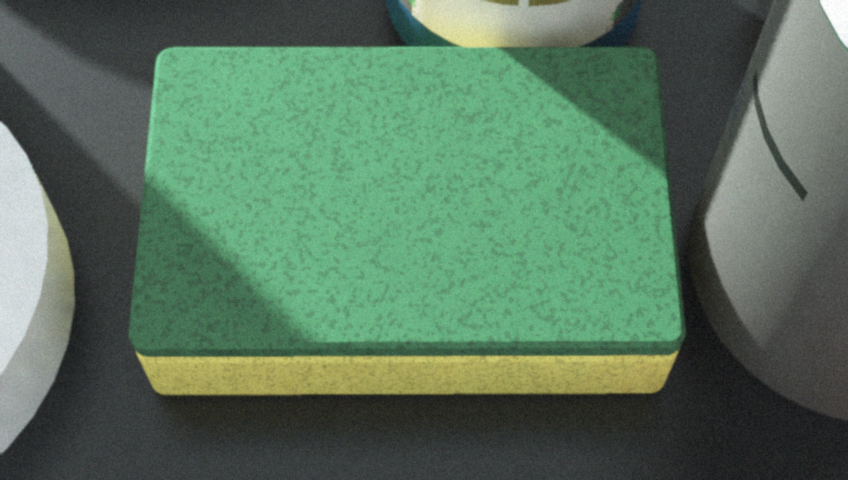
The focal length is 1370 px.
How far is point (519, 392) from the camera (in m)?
0.28
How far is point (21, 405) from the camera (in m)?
0.28
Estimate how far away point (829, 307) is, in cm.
24.3
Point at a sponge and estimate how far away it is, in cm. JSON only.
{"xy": [407, 222], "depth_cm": 27.2}
